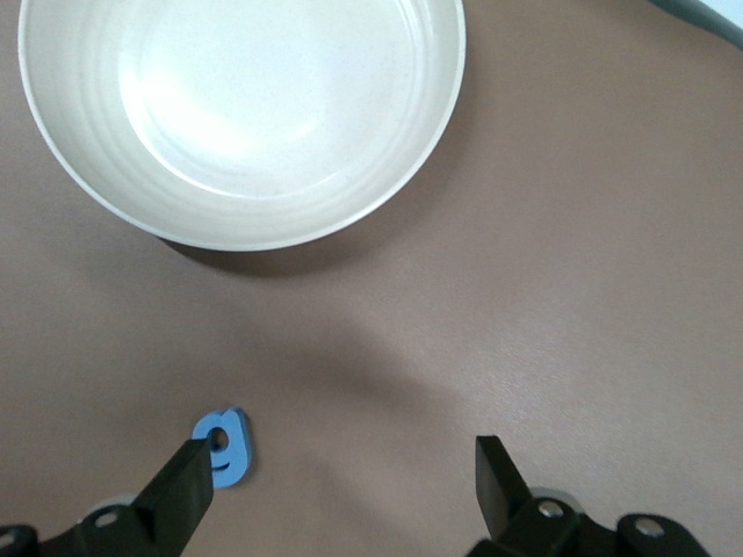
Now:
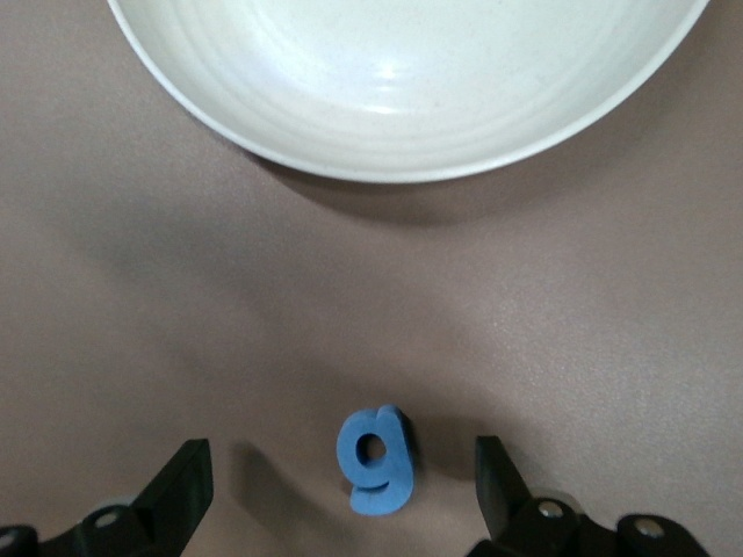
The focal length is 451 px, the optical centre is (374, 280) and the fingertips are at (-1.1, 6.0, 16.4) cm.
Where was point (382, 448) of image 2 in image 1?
[226, 437]
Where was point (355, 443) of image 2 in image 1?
[207, 434]
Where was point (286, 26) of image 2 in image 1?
[170, 129]
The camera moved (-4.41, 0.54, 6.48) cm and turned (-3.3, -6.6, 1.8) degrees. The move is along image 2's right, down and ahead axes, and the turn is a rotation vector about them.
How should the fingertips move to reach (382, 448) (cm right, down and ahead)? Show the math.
Same point in image 1: (226, 437)
Lens distortion: small
Corrected for the turn = (226, 437) rotated by (3.3, 6.6, -1.8) degrees = (288, 408)
Disparity in x = 288 - 382 = -94 px
Pixels from centre = 288 - 374 = -86 px
Depth = (focal length · move right - pixels from centre · move ahead) / disparity = (451 · (-4.41) - (-86) · 6.48) / (-94) = (-1988.91 - (-557.28)) / (-94) = -1431.63 / (-94) = 15.2 cm
Right of the camera = (x - centre x) · depth / focal length = (382 - 374) · 15.2 / 451 = 0.3 cm
Down from the camera = (y - centre y) · depth / focal length = (448 - 280) · 15.2 / 451 = 5.7 cm
From the fingertips = (right, down, depth) - fingertips = (0.3, 5.7, 15.2) - (-1.1, 6.0, 16.4) = (1.4, -0.3, -1.2) cm
If I closed now, would that point be between the fingertips? yes
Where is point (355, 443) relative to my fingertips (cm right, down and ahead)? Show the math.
Same point in image 1: (207, 434)
Lens distortion: small
Corrected for the turn = (207, 434) rotated by (3.3, 6.6, -1.8) degrees = (270, 405)
Disparity in x = 270 - 355 = -85 px
Pixels from centre = 270 - 374 = -104 px
Depth = (focal length · move right - pixels from centre · move ahead) / disparity = (451 · (-4.41) - (-104) · 6.48) / (-85) = (-1988.91 - (-673.92)) / (-85) = -1314.99 / (-85) = 15.5 cm
Right of the camera = (x - centre x) · depth / focal length = (355 - 374) · 15.5 / 451 = -0.7 cm
Down from the camera = (y - centre y) · depth / focal length = (443 - 280) · 15.5 / 451 = 5.6 cm
From the fingertips = (right, down, depth) - fingertips = (-0.7, 5.6, 15.5) - (-1.1, 6.0, 16.4) = (0.4, -0.4, -0.9) cm
If I closed now, would that point be between the fingertips? yes
